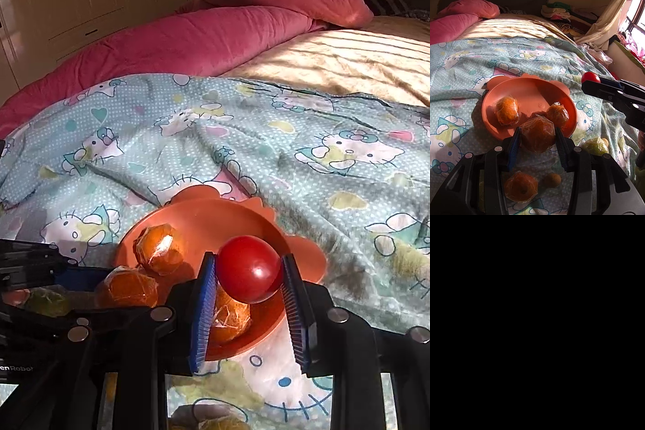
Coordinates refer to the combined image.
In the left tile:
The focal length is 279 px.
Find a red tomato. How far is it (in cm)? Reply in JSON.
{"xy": [250, 275], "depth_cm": 10.6}
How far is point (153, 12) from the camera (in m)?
2.180
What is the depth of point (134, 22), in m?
2.086
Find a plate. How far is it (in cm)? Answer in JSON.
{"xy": [207, 218], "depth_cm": 25.2}
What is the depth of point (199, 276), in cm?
10.0
